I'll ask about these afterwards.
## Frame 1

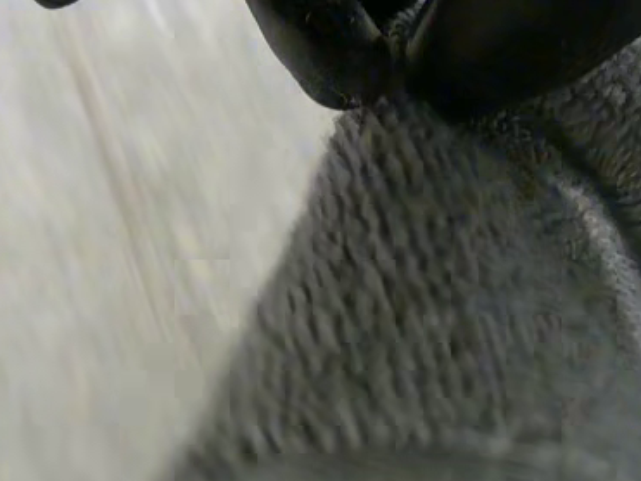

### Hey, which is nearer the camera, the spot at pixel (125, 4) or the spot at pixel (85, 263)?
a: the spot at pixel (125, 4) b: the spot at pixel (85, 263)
b

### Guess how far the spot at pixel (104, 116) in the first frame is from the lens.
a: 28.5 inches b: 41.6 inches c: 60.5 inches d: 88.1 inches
a

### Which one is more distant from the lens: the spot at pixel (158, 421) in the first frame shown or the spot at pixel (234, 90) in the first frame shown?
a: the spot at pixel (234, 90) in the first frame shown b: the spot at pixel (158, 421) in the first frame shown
a

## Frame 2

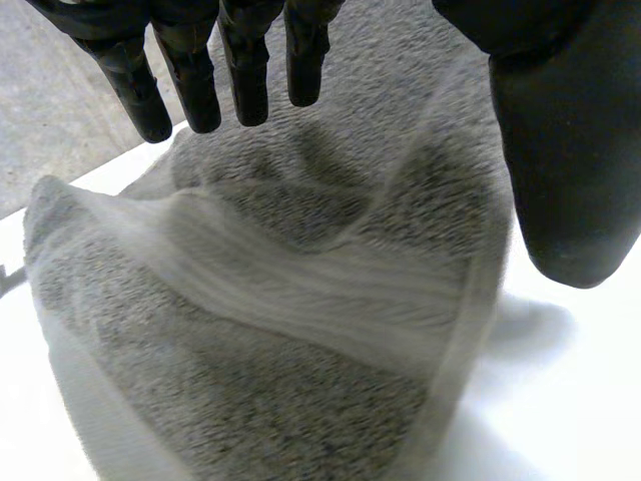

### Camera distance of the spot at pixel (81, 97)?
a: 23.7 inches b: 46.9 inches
a

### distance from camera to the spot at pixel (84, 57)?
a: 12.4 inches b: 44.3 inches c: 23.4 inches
c

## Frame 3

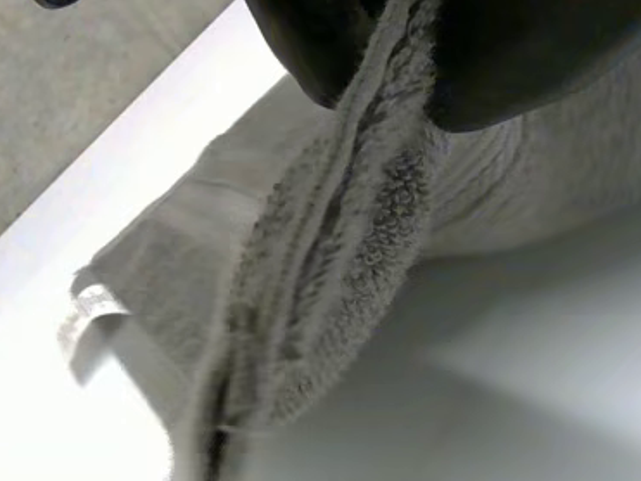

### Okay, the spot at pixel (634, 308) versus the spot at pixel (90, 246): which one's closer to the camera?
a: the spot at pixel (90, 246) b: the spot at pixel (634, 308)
b

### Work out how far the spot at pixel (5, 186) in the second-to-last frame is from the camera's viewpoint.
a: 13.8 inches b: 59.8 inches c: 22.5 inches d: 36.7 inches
c

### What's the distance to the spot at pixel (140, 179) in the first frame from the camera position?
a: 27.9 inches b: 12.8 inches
a

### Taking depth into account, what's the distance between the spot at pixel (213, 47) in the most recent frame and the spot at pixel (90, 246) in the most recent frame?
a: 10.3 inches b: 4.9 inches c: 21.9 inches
a

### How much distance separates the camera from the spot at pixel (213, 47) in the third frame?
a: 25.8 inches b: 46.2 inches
a

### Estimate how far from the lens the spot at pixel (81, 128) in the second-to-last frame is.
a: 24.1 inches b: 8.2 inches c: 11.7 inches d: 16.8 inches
a

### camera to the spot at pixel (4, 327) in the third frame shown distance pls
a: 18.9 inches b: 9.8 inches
a

